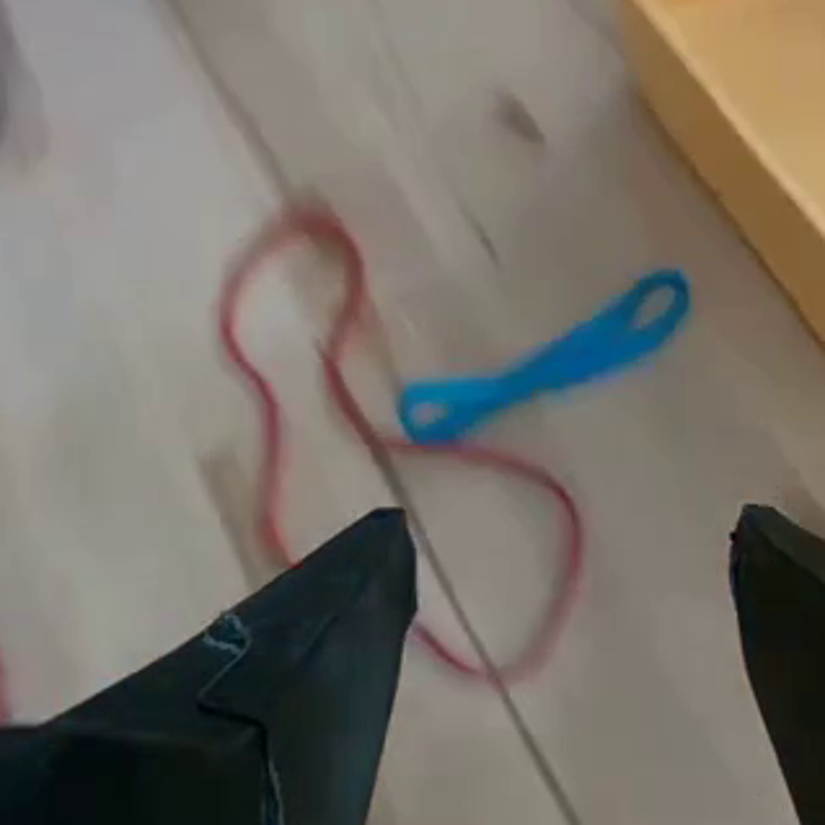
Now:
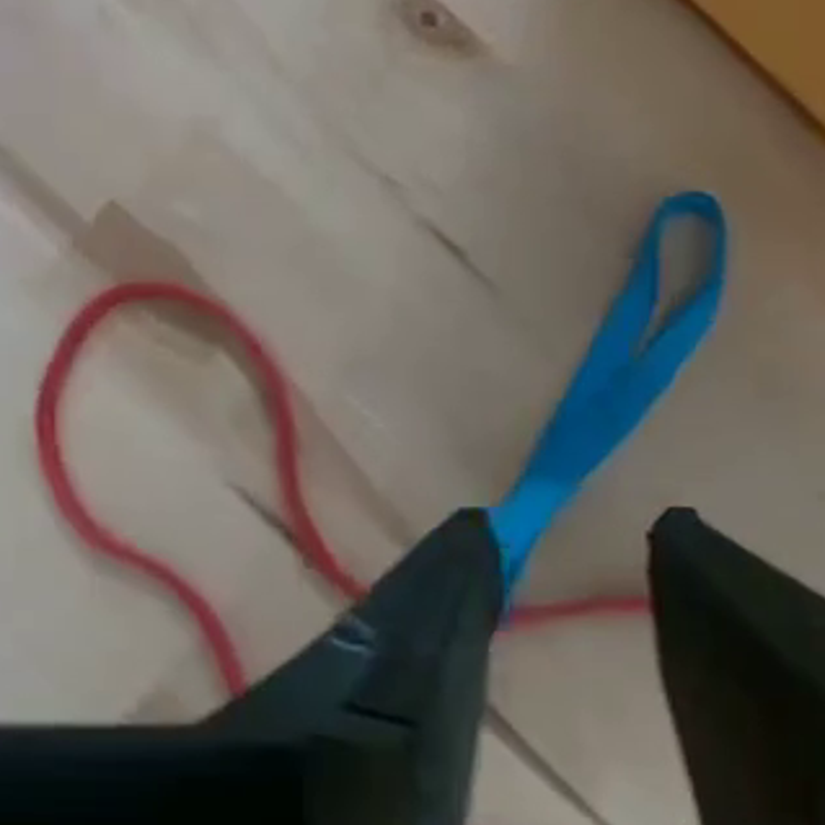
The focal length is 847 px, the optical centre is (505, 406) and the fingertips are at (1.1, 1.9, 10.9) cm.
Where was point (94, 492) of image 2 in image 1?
[241, 329]
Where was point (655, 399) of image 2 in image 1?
[593, 368]
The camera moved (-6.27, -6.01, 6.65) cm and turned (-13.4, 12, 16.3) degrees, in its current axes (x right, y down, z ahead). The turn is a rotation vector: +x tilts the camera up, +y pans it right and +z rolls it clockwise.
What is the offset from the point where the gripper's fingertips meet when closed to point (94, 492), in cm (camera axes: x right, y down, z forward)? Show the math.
In image 1: (241, 329)
Lens distortion: small
With the camera's turn undone = (241, 329) rotated by (13.4, -12, -16.3) degrees = (-29, 223)
Shift in y = 223 − 492 = -269 px
Pixels from centre = 223 − 406 = -183 px
Depth = (focal length × move down − pixels from centre × move ahead) ÷ shift = (847 × (-6.01) − (-183) × 6.65) ÷ (-269) = (-5090.47 − (-1216.95)) ÷ (-269) = -3873.52 ÷ (-269) = 14.4 cm
Right of the camera = (x − centre x) × depth ÷ focal length = (94 − 505) × 14.4 ÷ 847 = -7.0 cm
Down from the camera = (y − centre y) × depth ÷ focal length = (492 − 406) × 14.4 ÷ 847 = 1.5 cm
Offset = (right, down, depth) − fingertips = (-7.0, 1.5, 14.4) − (1.1, 1.9, 10.9) = (-8.1, -0.4, 3.5) cm
Would closing now pinch that exact spot? no
